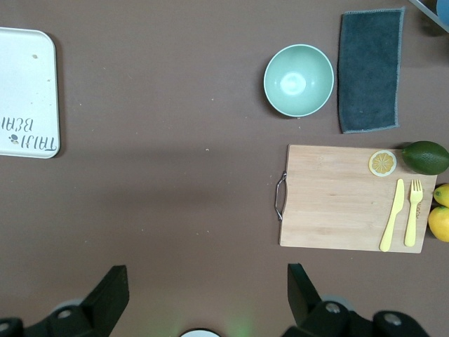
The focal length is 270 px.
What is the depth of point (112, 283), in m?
0.129
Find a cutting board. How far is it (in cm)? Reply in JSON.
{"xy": [337, 207], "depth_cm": 61.0}
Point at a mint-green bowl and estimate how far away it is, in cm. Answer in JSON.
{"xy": [298, 78], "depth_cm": 55.6}
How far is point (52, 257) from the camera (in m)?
0.662
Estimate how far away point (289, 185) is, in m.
0.603
